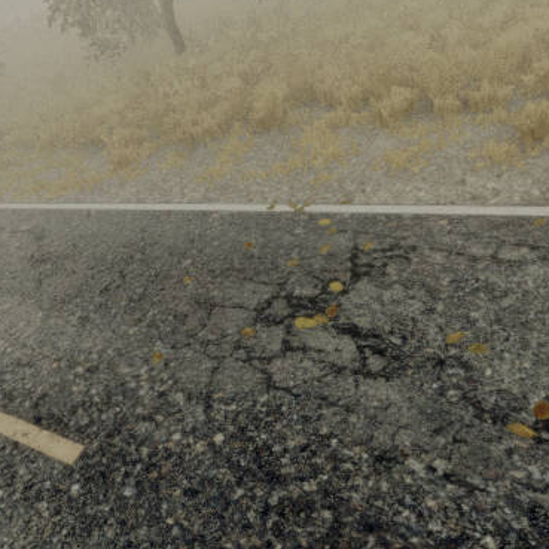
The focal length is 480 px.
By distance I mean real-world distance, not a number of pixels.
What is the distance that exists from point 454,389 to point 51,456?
3.32 m

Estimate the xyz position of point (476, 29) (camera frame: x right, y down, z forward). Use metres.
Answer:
(3.47, -4.21, 8.25)

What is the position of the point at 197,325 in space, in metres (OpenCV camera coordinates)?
(-0.77, 0.51, 4.74)

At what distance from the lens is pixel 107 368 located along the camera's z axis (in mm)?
4638

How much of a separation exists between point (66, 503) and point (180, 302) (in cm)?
216

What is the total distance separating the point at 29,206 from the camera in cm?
880

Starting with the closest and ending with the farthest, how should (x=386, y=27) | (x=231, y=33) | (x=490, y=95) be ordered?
(x=490, y=95) < (x=386, y=27) < (x=231, y=33)

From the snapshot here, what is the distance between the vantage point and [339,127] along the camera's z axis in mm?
7644

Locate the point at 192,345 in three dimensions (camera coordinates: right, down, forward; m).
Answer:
(-0.78, 0.68, 4.52)

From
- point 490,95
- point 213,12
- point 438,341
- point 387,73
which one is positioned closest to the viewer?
point 438,341

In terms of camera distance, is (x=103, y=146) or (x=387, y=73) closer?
(x=387, y=73)

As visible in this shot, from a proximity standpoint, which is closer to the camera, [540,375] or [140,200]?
[540,375]

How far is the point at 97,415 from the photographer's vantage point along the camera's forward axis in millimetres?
4198

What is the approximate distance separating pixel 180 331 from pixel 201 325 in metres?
0.22

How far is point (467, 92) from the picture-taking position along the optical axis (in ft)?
22.0

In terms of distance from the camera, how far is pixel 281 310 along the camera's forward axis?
4554 mm

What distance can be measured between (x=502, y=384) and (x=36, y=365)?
4.44 m

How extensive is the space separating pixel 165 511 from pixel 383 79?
697cm

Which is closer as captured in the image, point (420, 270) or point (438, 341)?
point (438, 341)

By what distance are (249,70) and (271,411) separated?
896cm

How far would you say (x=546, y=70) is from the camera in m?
6.45

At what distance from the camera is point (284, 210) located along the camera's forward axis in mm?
6021

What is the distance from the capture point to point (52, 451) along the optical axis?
13.3 feet
